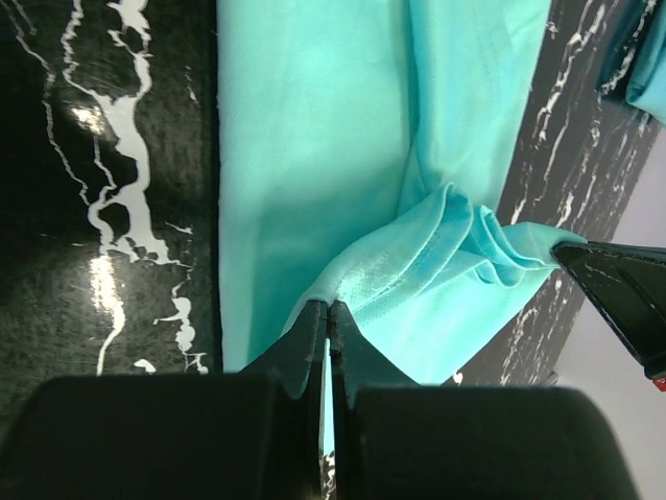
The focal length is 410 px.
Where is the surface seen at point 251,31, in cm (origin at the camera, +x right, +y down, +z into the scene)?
(-2.8, -7.5, 14.0)

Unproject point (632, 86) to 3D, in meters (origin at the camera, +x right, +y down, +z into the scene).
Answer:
(0.298, -0.163, 0.401)

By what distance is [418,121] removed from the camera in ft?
0.68

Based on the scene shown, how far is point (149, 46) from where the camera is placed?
12.7cm

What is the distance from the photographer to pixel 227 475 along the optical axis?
0.03 meters

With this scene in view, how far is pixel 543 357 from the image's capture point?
0.65 m

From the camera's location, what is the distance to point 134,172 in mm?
139

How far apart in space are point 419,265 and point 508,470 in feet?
0.52

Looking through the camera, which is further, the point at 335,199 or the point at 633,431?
the point at 633,431

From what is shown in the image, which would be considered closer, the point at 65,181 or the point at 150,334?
the point at 65,181

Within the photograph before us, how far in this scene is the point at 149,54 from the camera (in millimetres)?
128

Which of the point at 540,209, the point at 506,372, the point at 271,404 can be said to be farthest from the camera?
the point at 506,372

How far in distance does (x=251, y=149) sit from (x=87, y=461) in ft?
0.45

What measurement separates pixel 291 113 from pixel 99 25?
0.07 metres

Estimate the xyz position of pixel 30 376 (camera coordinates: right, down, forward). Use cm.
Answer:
(-10.7, 4.5, 14.3)

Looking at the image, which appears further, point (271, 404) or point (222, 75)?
point (222, 75)

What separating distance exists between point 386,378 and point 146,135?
11.3 centimetres

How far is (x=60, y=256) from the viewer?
0.440 ft

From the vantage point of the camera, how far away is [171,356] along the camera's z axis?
0.588ft

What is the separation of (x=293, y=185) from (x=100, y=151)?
0.07 metres

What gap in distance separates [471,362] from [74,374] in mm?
384

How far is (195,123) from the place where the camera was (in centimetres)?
14.6

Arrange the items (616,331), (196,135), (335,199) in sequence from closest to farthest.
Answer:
(196,135)
(335,199)
(616,331)
